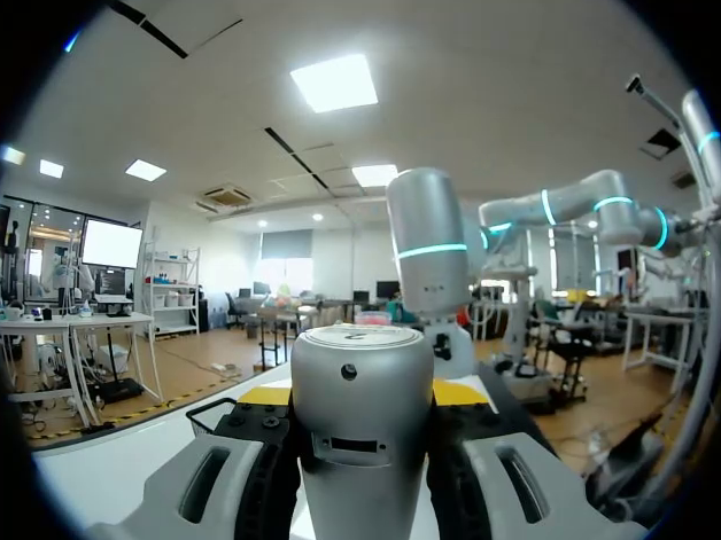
How far is the surface at 180,283 from me, looking through this camera?
3.74 m
In this picture, how far from the camera is the surface at 388,245?
5.22 m
By what amount is the surface at 432,140 deeper than the surface at 263,94?
0.76 m
